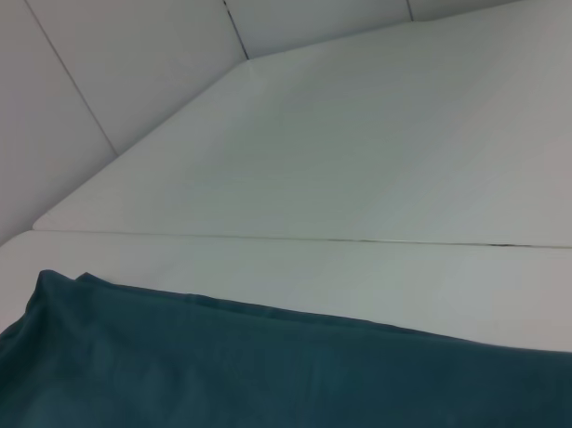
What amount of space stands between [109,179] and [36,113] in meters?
0.153

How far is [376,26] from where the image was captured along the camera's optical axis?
3.366 feet

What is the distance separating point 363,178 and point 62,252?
401 mm

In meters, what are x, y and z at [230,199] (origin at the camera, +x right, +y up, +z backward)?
(-0.066, 0.017, -0.661)

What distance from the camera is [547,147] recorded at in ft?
1.614

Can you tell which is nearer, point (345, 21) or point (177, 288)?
point (177, 288)

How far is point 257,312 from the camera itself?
449mm

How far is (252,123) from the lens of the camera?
86.9 cm

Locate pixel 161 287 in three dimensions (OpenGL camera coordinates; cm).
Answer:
(-12.1, -7.1, -54.8)

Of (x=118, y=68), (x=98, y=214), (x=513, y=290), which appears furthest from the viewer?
(x=118, y=68)

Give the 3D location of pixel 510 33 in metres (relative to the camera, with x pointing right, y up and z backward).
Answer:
(0.299, 0.241, -0.760)

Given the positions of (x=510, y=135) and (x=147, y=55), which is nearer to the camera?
(x=510, y=135)

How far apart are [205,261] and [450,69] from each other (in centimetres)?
41.4

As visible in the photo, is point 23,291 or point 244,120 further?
point 244,120

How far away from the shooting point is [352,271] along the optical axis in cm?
44.8

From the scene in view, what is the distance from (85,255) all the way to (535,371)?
0.538 m

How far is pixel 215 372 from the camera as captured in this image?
406 millimetres

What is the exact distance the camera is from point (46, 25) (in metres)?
0.912

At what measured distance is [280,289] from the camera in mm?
467

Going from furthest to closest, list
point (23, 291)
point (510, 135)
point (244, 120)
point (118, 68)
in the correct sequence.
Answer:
point (118, 68) → point (244, 120) → point (23, 291) → point (510, 135)

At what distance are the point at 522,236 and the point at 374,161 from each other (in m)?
0.220

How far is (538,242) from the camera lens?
39.4 cm

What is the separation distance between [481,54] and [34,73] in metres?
0.670
